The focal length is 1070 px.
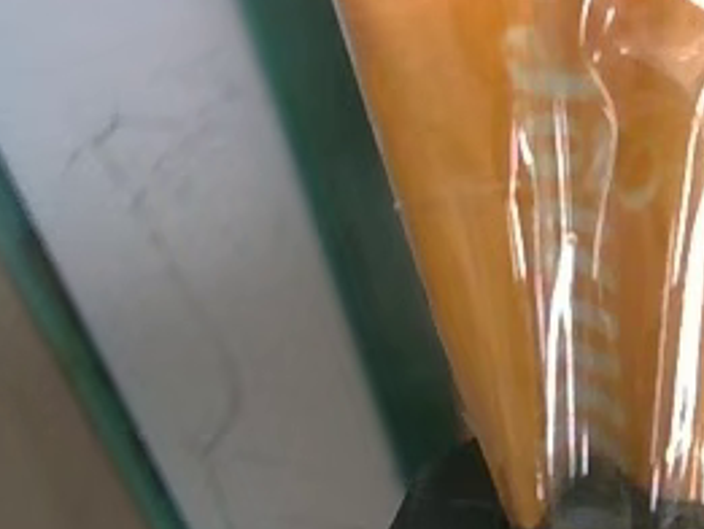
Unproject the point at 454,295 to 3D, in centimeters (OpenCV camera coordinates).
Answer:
(0.6, 0.2, 6.6)

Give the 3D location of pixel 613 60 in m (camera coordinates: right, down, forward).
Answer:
(0.016, -0.012, 0.063)

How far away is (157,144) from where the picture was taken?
106 millimetres

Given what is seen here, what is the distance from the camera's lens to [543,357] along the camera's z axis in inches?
2.56

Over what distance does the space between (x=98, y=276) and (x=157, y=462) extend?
0.024 m

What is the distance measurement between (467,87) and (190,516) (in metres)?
0.079

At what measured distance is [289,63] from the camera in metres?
0.100

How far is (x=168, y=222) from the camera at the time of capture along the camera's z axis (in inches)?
4.31

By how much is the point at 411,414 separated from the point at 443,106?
0.053 metres

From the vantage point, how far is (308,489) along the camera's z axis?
0.121 meters

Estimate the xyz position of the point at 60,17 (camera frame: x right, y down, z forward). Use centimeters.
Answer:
(-2.6, -2.2, 10.4)

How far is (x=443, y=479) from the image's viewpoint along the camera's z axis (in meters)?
0.075

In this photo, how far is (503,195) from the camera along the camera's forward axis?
65 millimetres

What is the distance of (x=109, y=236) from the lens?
0.112 metres

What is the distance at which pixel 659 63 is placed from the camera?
63 mm

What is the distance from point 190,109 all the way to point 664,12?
0.053 m
